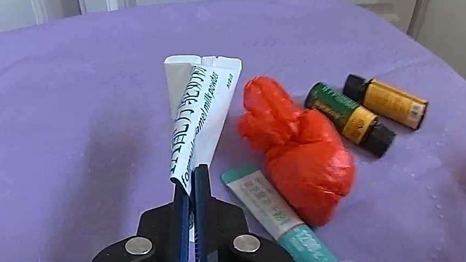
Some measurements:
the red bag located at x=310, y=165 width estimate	1.7 inches
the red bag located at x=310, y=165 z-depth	6.3 inches
